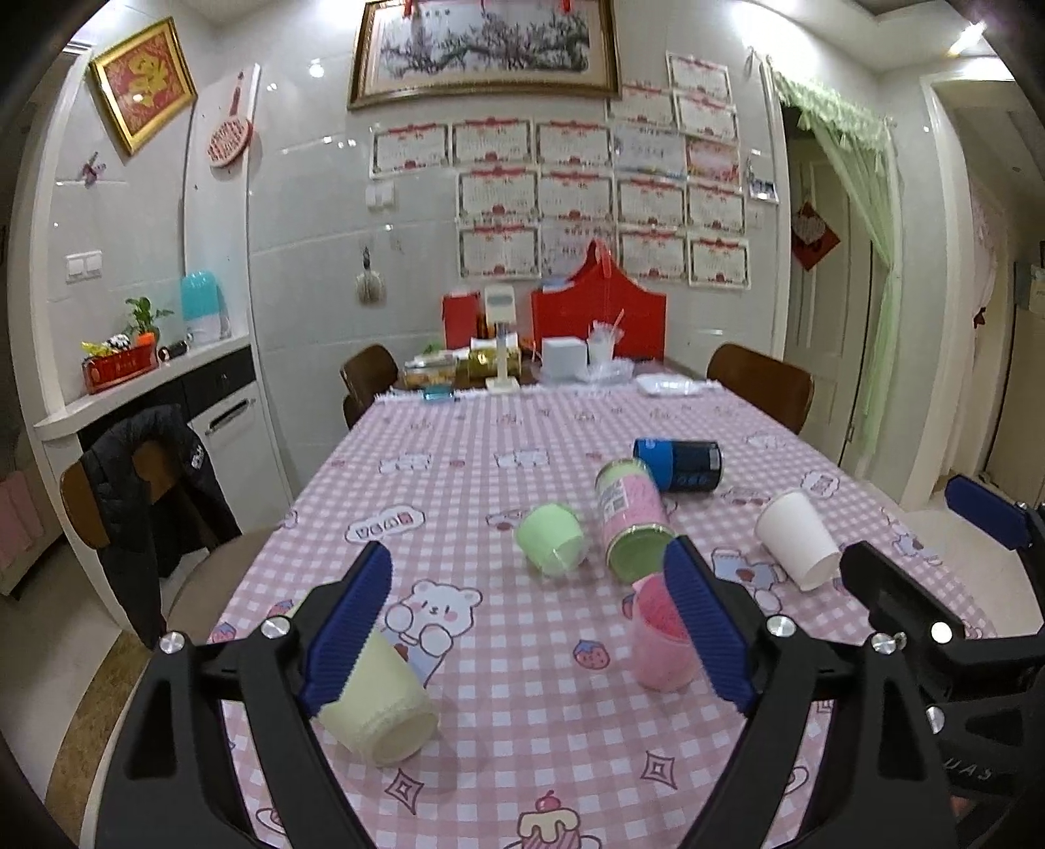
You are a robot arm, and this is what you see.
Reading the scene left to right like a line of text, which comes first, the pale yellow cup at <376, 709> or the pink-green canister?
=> the pale yellow cup
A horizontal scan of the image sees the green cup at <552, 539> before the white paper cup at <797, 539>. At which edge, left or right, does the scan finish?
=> right
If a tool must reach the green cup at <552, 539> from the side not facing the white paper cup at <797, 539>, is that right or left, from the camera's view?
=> left
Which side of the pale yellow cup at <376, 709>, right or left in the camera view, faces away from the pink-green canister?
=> left
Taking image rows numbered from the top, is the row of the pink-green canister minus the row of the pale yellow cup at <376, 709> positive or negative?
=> negative
